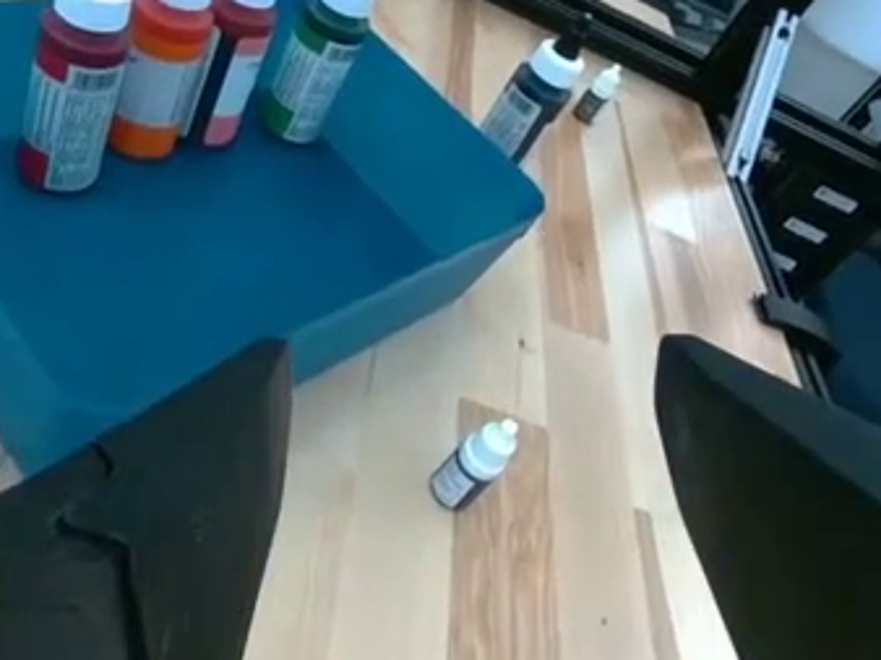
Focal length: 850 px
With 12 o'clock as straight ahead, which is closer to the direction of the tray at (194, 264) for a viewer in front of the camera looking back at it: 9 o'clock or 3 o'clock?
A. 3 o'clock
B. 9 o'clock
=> A
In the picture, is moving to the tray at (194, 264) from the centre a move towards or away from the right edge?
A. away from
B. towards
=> A
